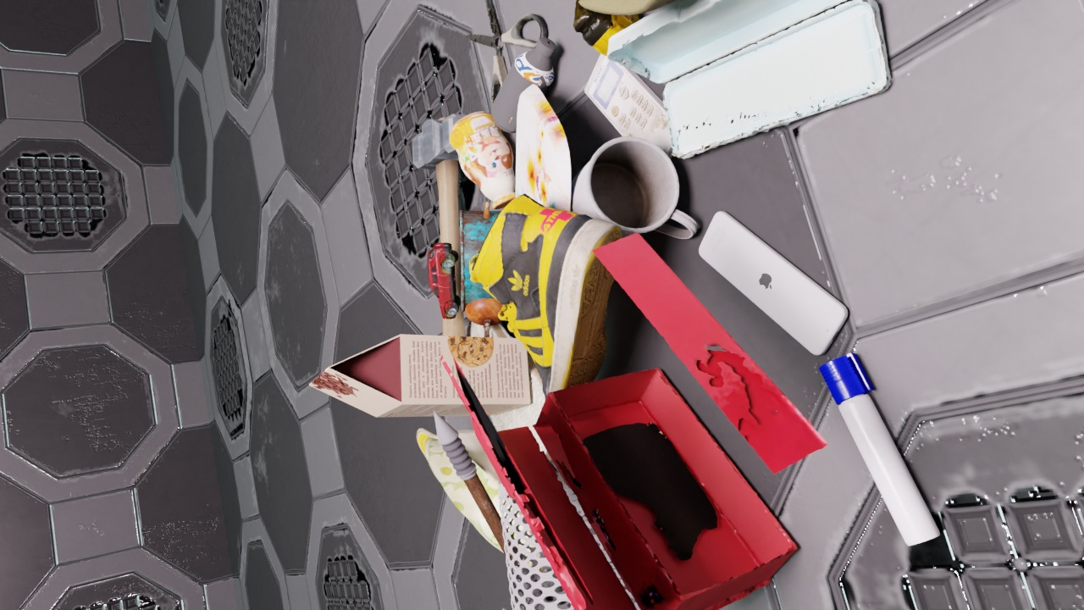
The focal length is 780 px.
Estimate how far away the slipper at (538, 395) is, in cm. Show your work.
Edge pixels: (497, 325), (521, 427)
Physical span parallel to the image plane ≈ 12.2 cm
Span in pixels = √((521 - 497)² + (427 - 325)²) = 105 px
Distance = focal length · physical span / span in pixels = 780 · 12.2 / 105 = 90.6 cm
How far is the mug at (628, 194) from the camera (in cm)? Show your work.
Edge pixels: (576, 179), (697, 231)
Physical span parallel to the image plane ≈ 11.8 cm
Span in pixels = √((697 - 576)² + (231 - 179)²) = 132 px
Distance = focal length · physical span / span in pixels = 780 · 11.8 / 132 = 69.7 cm
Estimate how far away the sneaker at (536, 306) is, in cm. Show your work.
Edge pixels: (546, 207), (546, 393)
Physical span parallel to the image plane ≈ 17.1 cm
Span in pixels = 393 - 207 = 186 px
Distance = focal length · physical span / span in pixels = 780 · 17.1 / 186 = 71.7 cm
